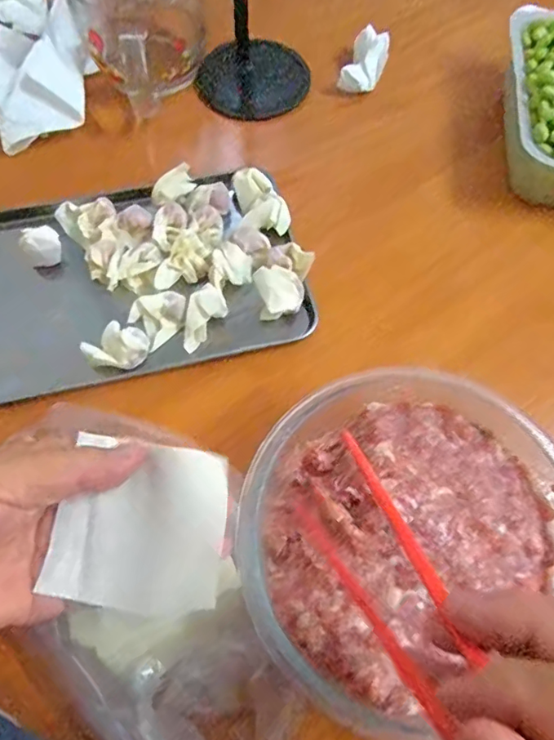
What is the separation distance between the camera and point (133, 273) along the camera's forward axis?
1.184 feet

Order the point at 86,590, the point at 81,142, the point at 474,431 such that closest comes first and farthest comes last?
the point at 86,590
the point at 474,431
the point at 81,142

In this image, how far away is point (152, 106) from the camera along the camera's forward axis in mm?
438

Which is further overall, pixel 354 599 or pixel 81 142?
pixel 81 142

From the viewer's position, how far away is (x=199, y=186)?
0.388 meters

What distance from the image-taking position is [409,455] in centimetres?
27.1

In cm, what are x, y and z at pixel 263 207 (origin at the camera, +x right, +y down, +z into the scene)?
(-1.0, -11.9, 38.4)

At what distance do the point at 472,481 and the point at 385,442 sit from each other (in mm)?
48

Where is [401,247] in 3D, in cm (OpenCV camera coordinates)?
(9.6, -9.5, 40.3)

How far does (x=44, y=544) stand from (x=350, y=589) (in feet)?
0.456

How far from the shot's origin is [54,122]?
0.419 m

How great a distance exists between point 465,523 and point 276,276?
19.1cm

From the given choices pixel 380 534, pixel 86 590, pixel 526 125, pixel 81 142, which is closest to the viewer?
pixel 86 590

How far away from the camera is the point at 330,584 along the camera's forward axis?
241 millimetres

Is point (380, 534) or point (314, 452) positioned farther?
point (314, 452)

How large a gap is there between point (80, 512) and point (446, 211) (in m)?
0.346

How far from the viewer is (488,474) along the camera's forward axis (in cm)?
26.9

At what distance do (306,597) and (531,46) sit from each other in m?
0.447

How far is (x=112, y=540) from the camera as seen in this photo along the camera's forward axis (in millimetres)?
226

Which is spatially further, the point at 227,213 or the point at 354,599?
the point at 227,213

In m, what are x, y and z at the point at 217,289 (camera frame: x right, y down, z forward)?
(-0.040, -0.054, 0.350)

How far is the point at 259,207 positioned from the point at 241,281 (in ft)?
0.206

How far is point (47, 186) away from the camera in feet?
1.446
